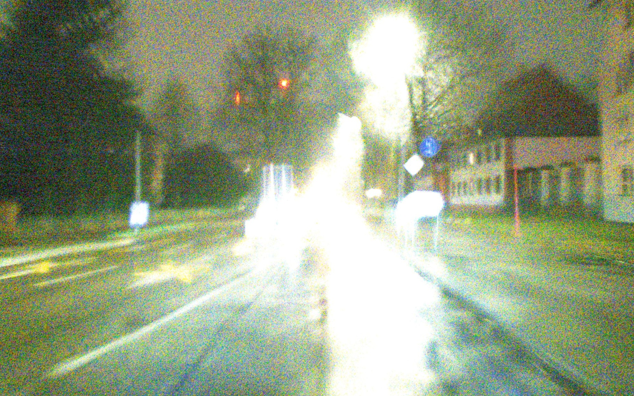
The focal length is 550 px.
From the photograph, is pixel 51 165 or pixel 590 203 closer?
pixel 51 165

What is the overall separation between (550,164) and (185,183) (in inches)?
1373

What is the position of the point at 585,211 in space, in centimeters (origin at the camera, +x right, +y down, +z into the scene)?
(1626, 77, 3327)

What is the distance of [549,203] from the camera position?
1557 inches

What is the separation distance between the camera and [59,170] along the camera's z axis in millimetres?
28368

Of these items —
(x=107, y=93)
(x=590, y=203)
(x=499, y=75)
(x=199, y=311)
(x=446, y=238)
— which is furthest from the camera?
(x=590, y=203)

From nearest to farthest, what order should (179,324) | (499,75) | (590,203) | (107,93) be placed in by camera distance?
(179,324) → (499,75) → (107,93) → (590,203)

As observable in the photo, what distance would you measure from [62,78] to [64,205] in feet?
20.9

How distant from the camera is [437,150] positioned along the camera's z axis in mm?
19053

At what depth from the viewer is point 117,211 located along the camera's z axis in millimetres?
30515

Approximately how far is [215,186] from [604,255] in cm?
4629

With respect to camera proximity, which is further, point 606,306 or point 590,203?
point 590,203

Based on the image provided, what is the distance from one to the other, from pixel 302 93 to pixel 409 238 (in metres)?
24.1

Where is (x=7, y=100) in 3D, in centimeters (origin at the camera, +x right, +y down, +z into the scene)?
(-1605, -480, 2888)

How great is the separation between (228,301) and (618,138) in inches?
1093

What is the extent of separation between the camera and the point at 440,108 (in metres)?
23.2

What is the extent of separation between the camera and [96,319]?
7140 mm

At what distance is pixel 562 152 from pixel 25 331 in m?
48.9

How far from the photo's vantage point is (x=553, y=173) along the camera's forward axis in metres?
39.4

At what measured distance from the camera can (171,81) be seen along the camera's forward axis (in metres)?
54.2

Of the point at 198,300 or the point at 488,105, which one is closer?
the point at 198,300

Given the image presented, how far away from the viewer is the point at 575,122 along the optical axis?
4828 cm

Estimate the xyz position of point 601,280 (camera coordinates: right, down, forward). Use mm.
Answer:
(5361, 1475, 10362)
